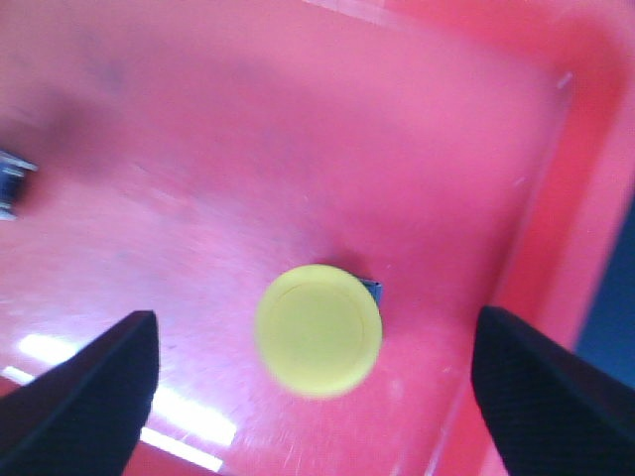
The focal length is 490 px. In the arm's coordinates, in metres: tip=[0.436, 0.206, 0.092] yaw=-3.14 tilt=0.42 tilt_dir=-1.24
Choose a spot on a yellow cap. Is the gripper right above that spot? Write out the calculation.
Yellow cap: pixel (319, 329)
Where the gripper would land: (328, 323)
Error right in the image ≈ -0.002 m
Error up in the image ≈ -0.002 m
Image right, in the arm's axes = (cos(yaw), sin(yaw)) = (cos(-3.14), sin(-3.14)) = (-1.000, -0.002)
Image up, in the arm's axes = (-sin(yaw), cos(yaw)) = (0.002, -1.000)
Move = error right × image right + error up × image up = -0.002 × (-1.000, -0.002) + (-0.002) × (0.002, -1.000) = (0.002, 0.002) m
Goal = tip + move = (0.436, 0.206) + (0.002, 0.002) = (0.438, 0.208) m
Length of the move = √(0.002² + 0.002²) = 0.003 m
Lined up (within 0.02 m)? 0.003 < 0.02, so yes
